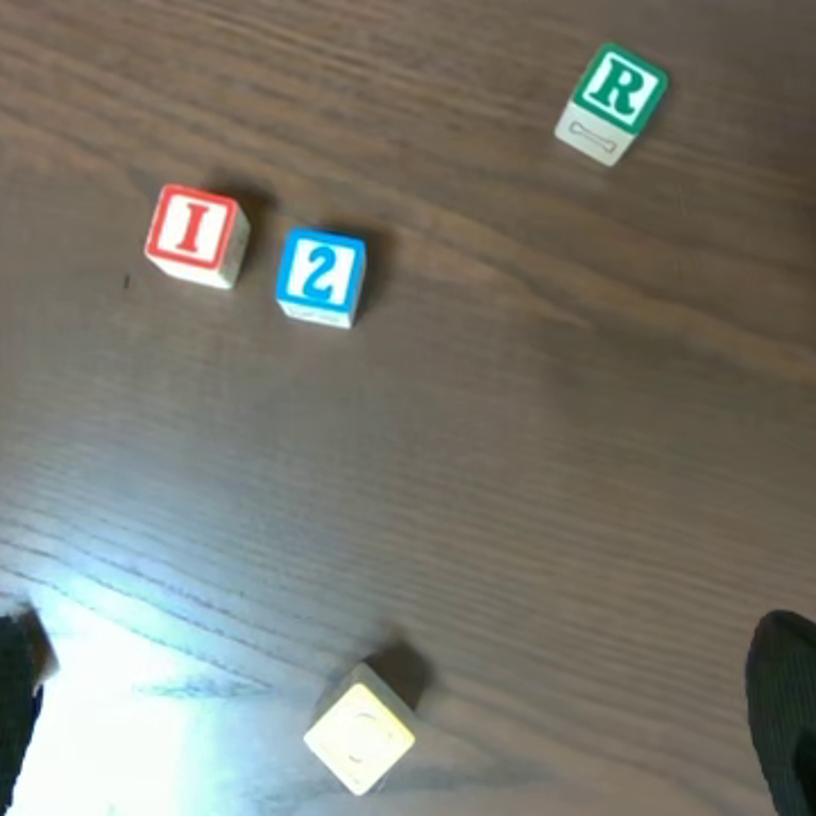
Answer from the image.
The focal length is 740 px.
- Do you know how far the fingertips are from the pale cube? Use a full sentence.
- The straight-line distance between the gripper tips and the pale cube is 0.191 m.
